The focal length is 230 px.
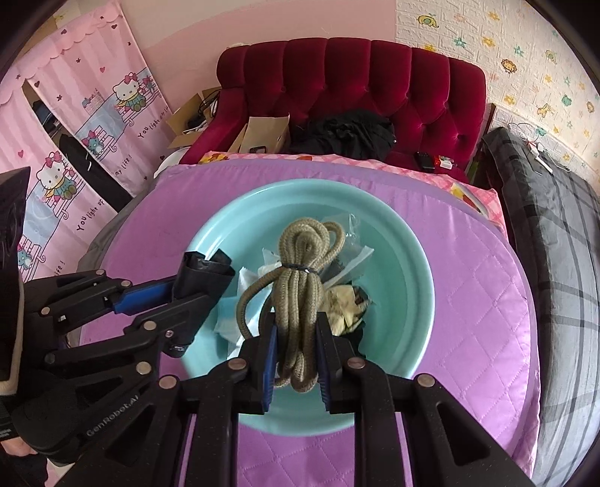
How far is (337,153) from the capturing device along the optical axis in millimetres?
764

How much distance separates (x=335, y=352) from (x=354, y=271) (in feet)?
0.483

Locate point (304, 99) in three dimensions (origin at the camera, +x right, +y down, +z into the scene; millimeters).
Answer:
(37, -704, 831)

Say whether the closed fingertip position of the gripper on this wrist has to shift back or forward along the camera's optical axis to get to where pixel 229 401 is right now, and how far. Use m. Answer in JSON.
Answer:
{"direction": "back", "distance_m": 0.070}

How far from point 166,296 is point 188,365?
0.317 ft

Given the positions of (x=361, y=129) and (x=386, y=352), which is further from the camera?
(x=361, y=129)

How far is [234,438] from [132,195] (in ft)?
4.851

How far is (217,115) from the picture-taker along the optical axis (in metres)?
0.916

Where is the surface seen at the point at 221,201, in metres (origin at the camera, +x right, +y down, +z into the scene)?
(-0.136, -0.107, 0.396)

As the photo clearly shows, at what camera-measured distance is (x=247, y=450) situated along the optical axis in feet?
0.729

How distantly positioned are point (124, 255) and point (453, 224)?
0.610m

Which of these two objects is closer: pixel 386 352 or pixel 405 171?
pixel 386 352

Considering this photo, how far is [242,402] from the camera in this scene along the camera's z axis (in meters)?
0.065

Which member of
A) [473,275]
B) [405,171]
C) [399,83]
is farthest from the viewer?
[399,83]

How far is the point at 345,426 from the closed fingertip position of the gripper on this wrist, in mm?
110

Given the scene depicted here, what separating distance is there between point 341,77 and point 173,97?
1117mm

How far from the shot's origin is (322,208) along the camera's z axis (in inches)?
10.86

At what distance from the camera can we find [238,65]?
29.89 inches

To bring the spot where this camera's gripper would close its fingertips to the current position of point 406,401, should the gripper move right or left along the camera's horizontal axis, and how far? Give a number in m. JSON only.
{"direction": "right", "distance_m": 0.038}

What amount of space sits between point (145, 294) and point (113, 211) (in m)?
1.228

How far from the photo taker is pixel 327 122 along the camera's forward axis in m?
0.775

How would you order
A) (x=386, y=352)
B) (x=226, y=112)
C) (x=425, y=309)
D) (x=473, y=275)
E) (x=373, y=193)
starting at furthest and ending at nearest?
(x=226, y=112)
(x=373, y=193)
(x=473, y=275)
(x=386, y=352)
(x=425, y=309)

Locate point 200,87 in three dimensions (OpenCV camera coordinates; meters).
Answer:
(-0.583, -1.057, 1.025)

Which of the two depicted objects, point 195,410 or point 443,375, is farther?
point 443,375

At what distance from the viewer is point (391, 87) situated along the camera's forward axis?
0.687m

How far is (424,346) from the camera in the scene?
16.6 cm

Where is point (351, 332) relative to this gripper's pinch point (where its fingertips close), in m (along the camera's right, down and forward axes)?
(0.053, 0.034, 0.084)
